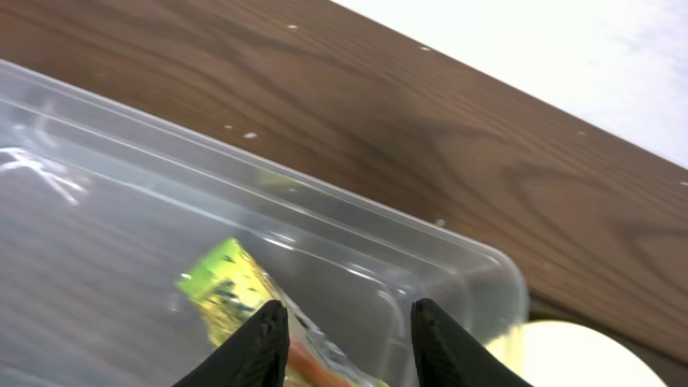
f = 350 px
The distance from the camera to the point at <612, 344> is 23.4 cm.
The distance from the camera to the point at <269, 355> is 7.6 cm.
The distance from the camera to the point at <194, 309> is 21.3 cm.
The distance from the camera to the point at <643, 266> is 29.1 cm.
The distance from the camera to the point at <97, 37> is 27.3 cm.
